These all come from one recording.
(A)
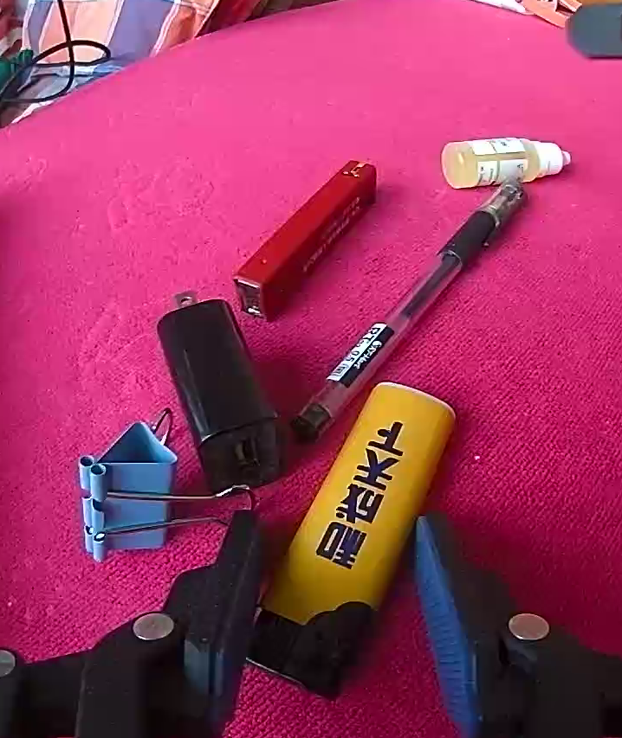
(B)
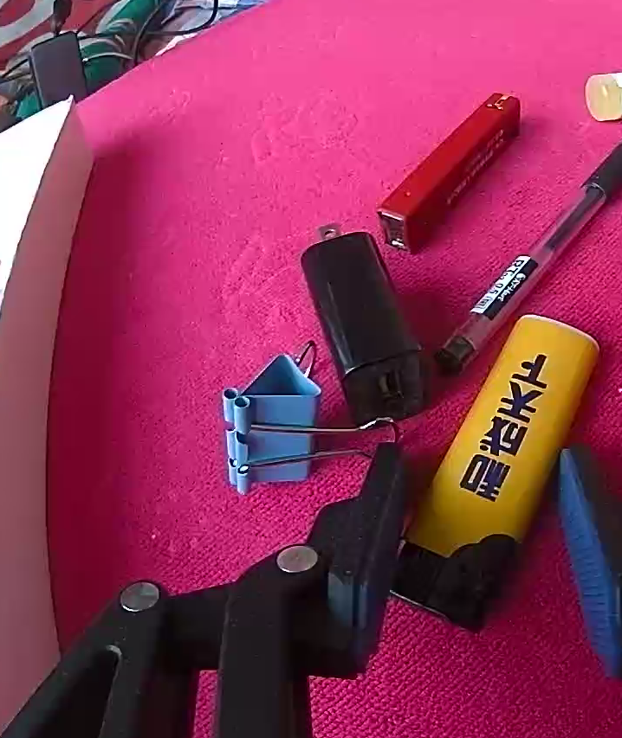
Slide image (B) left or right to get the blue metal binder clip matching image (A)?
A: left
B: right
A
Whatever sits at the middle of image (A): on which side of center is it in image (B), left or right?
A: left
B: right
B
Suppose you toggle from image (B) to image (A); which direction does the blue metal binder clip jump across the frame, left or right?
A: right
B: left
B
